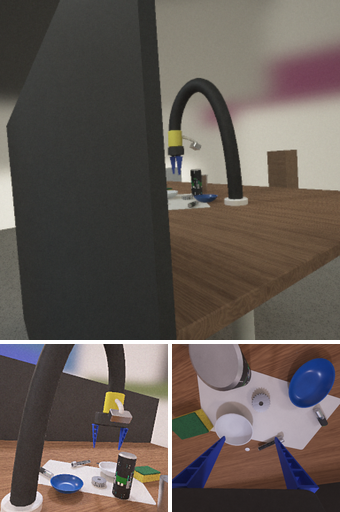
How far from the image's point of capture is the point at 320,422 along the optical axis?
0.241 m

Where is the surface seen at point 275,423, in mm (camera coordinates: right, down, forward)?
(65, -14, 259)

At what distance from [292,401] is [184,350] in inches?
10.80

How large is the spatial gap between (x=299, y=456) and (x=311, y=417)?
190mm

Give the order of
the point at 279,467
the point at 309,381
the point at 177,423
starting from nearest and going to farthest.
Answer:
1. the point at 309,381
2. the point at 177,423
3. the point at 279,467

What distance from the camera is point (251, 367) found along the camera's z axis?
184 millimetres

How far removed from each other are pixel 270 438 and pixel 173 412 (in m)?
0.335

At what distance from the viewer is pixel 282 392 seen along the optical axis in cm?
20.9

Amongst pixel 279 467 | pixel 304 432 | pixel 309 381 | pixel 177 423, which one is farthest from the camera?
pixel 279 467

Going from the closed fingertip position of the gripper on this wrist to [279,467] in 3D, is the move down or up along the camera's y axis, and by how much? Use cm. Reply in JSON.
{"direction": "down", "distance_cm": 18.1}

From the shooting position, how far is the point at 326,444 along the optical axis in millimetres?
305

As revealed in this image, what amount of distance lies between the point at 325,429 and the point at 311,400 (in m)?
0.140

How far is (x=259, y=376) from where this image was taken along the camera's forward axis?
0.191 meters

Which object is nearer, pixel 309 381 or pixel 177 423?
pixel 309 381

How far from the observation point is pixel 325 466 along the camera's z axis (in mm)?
380

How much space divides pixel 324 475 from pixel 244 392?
1.910 feet

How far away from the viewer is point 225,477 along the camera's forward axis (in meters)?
0.448

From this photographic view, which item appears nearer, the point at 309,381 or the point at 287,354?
the point at 287,354

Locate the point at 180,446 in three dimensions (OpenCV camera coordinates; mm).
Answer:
(-317, 77, 322)

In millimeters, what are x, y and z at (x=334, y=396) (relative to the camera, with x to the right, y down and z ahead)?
(220, -89, 214)

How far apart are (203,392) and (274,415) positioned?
0.712 feet

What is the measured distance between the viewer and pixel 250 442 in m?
0.305

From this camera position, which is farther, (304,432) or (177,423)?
(304,432)

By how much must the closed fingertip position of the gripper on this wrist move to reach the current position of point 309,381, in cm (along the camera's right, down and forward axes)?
(14.6, -13.5, 4.8)

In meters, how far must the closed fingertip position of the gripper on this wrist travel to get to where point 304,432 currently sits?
0.230

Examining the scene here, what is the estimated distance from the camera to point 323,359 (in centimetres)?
15.5

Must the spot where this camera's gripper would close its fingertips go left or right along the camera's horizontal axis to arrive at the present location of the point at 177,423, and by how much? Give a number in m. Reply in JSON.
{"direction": "left", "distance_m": 0.217}
